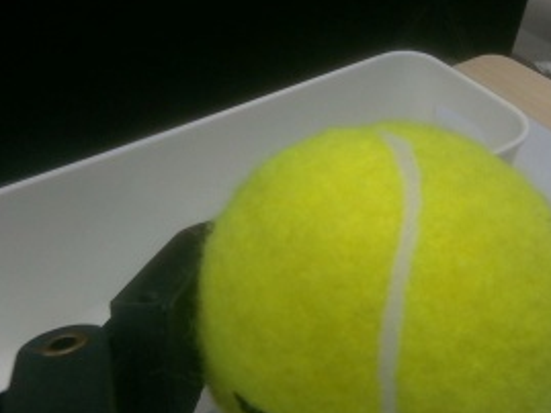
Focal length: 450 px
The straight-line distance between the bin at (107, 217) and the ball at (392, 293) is 20.0 cm.
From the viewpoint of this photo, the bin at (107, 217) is 22.5 cm away.
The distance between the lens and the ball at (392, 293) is 4.7 cm.
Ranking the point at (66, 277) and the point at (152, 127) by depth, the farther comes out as the point at (152, 127).
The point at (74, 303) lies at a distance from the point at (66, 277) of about 1.8 cm.
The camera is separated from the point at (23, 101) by 103.6 cm.
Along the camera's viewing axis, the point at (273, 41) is 119.1 cm out.
